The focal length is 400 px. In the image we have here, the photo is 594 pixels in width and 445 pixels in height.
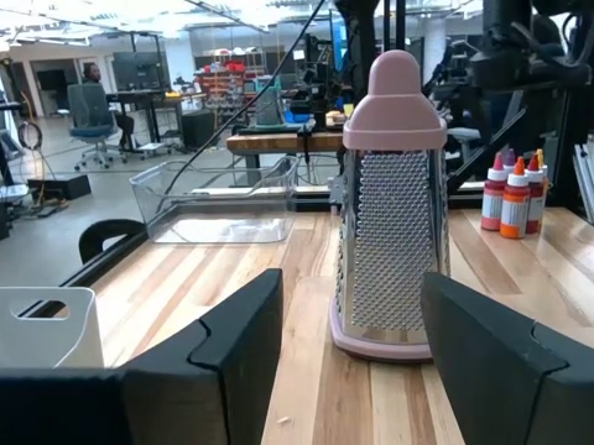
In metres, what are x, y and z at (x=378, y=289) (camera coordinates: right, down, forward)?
(0.070, 0.058, 0.338)

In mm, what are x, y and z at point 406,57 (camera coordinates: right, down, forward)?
(82, -124, 296)

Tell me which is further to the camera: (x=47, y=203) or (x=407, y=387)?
(x=47, y=203)

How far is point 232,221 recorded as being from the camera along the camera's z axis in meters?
0.673

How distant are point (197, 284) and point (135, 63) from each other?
4.438 m

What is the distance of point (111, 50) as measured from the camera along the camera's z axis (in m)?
4.389

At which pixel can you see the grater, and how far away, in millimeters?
[390,223], 319 millimeters

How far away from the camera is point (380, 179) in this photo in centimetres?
31.4

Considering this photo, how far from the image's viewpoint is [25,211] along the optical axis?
347.0 centimetres

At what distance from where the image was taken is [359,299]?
34.7 centimetres

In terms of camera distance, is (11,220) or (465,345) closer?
(465,345)

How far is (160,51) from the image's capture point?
168.12 inches

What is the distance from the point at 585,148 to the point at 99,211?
3.467 meters

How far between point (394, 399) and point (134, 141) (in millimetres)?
4623

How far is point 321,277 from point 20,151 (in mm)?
4270

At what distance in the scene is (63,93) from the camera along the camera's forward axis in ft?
14.585

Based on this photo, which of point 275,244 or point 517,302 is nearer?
point 517,302

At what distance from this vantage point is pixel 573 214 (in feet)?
2.191
